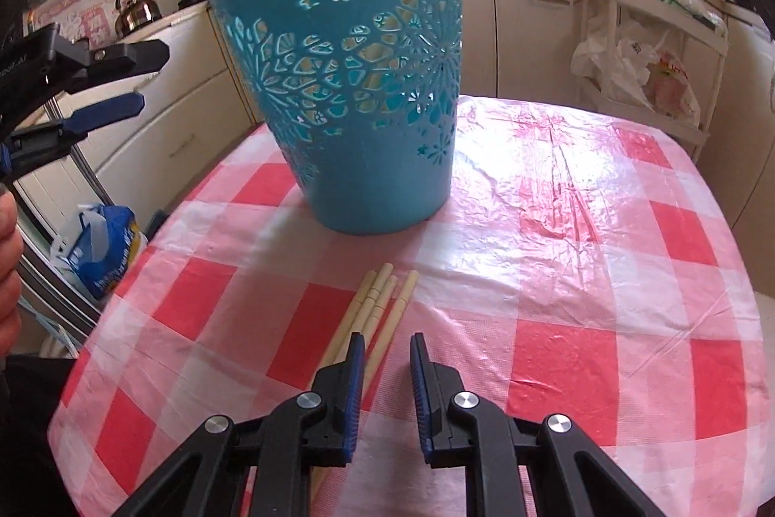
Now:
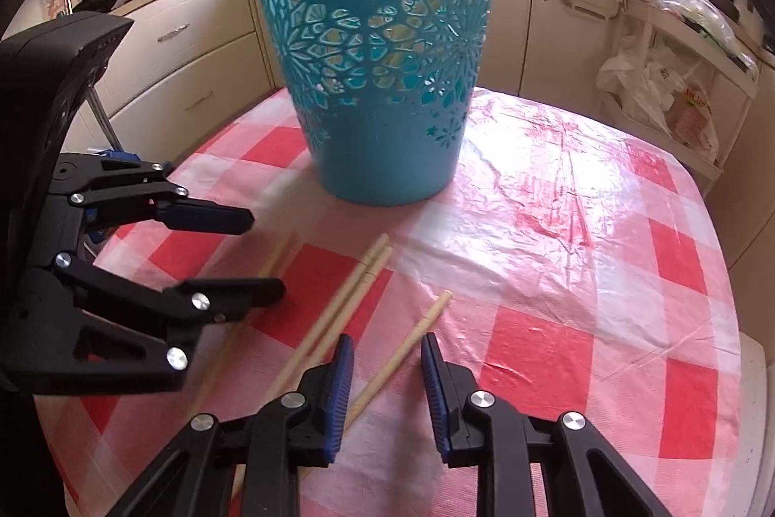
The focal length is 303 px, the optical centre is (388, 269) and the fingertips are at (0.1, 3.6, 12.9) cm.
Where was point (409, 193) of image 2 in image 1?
[408, 216]
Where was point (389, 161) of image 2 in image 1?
[383, 187]
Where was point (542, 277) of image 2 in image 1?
[556, 282]
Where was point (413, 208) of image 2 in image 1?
[414, 231]
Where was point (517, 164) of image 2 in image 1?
[511, 168]
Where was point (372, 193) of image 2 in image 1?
[370, 222]
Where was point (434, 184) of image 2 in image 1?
[432, 203]
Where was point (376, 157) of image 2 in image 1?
[370, 184]
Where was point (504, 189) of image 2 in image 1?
[502, 197]
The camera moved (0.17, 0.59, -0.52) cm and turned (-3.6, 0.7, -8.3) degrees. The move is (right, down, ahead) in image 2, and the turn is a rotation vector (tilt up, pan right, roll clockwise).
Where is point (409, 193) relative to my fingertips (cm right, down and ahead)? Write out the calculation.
In image 1: (408, 216)
Lens distortion: small
With the camera's turn undone = (408, 216) rotated by (3.6, -0.7, 8.3) degrees = (413, 199)
Shift in y = 199 − 193 = 6 px, too small to triangulate
Depth by eye ≈ 17.6 cm
Right of the camera ≈ 1.3 cm
Down from the camera ≈ -4.6 cm
Offset = (right, down, depth) − fingertips = (1.3, -4.6, 17.6) − (0.1, 3.6, 12.9) = (1.2, -8.2, 4.7) cm
Between the fingers? no
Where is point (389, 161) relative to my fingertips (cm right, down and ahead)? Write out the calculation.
In image 1: (383, 187)
Lens distortion: small
With the camera's turn undone = (383, 187) rotated by (3.6, -0.7, 8.3) degrees = (393, 166)
Shift in y = 166 − 161 = 5 px, too small to triangulate
Depth by eye ≈ 15.3 cm
Right of the camera ≈ 0.1 cm
Down from the camera ≈ -5.7 cm
Offset = (right, down, depth) − fingertips = (0.1, -5.7, 15.3) − (0.1, 3.6, 12.9) = (0.0, -9.3, 2.4) cm
Between the fingers? no
